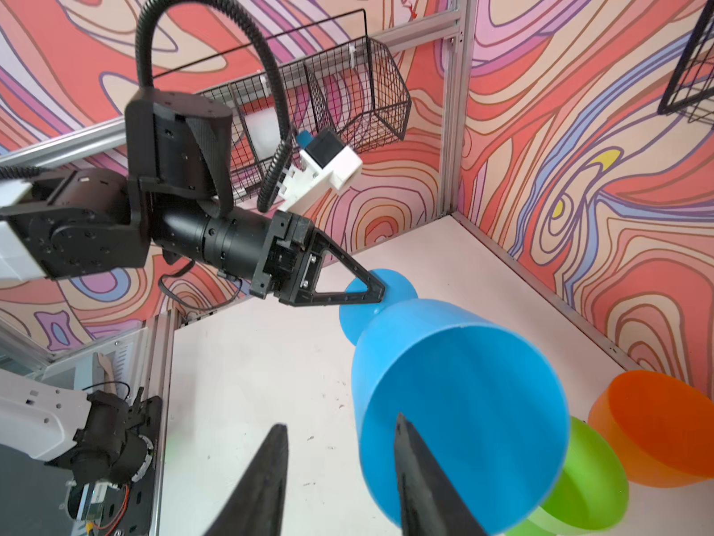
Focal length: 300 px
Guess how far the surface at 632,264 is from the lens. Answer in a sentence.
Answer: The camera is 46.2 centimeters from the surface at 632,264.
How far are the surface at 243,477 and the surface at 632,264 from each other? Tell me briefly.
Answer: 57.8 centimeters or so.
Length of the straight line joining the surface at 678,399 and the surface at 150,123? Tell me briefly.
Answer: roughly 48.4 centimeters
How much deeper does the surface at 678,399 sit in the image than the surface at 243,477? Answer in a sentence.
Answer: My estimate is 22.5 centimeters.
